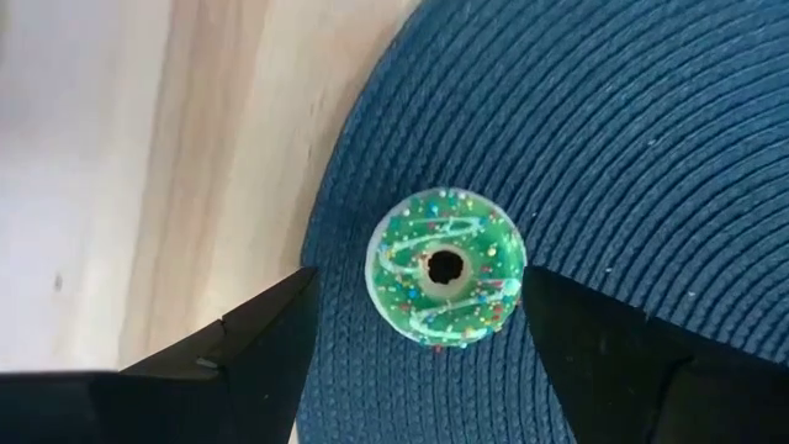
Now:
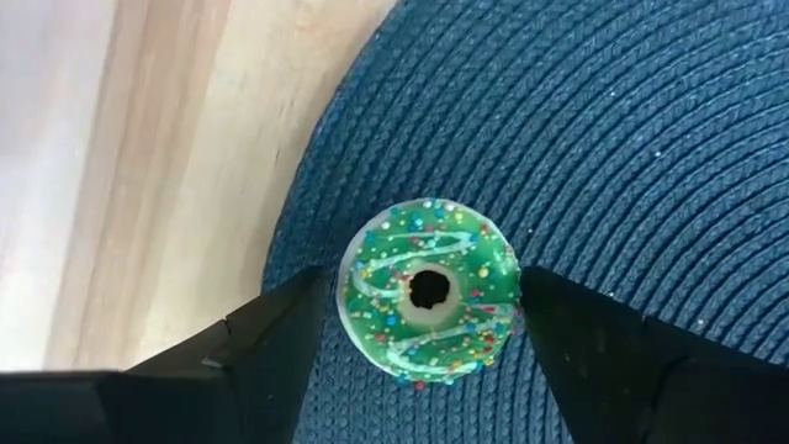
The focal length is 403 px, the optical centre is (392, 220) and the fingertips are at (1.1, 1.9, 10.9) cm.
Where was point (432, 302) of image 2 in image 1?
[448, 278]
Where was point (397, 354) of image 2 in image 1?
[418, 322]
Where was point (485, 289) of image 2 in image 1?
[493, 266]
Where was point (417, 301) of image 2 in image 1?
[435, 277]
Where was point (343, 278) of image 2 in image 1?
[370, 257]
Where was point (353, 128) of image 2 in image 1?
[375, 127]
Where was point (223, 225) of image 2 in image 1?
[265, 214]
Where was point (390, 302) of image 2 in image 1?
[411, 278]
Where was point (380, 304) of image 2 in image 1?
[403, 279]
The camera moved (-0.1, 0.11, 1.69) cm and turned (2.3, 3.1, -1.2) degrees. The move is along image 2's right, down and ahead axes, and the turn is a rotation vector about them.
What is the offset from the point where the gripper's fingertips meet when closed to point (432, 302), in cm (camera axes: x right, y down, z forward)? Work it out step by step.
Same point in image 1: (448, 278)
Lens distortion: small
With the camera's turn undone = (448, 278) rotated by (-2.3, -3.1, 1.2) degrees = (425, 295)
Parallax in x = 425 − 432 = -7 px, too small to triangulate
Depth ≈ 10.7 cm
Right of the camera = (x − centre x) × depth / focal length = (432 − 392) × 10.7 / 403 = 1.1 cm
Down from the camera = (y − centre y) × depth / focal length = (302 − 220) × 10.7 / 403 = 2.2 cm
Offset = (right, down, depth) − fingertips = (1.1, 2.2, 10.7) − (1.1, 1.9, 10.9) = (0.0, 0.3, -0.2) cm
Would closing now pinch that exact spot? yes
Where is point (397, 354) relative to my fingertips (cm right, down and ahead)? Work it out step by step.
Same point in image 1: (418, 322)
Lens distortion: small
With the camera's turn undone = (418, 322) rotated by (-2.3, -3.1, 1.2) degrees = (394, 339)
Parallax in y = 339 − 354 = -15 px
Pixels from centre = 339 − 220 = 119 px
Depth = (focal length × move down − pixels from centre × move ahead) / parallax = (403 × 0.11 − 119 × 1.69) / (-15) = (44.33 − 201.11) / (-15) = -156.78 / (-15) = 10.5 cm
Right of the camera = (x − centre x) × depth / focal length = (397 − 392) × 10.5 / 403 = 0.1 cm
Down from the camera = (y − centre y) × depth / focal length = (354 − 220) × 10.5 / 403 = 3.5 cm
Offset = (right, down, depth) − fingertips = (0.1, 3.5, 10.5) − (1.1, 1.9, 10.9) = (-1.0, 1.6, -0.4) cm
Would closing now pinch that exact spot? maybe
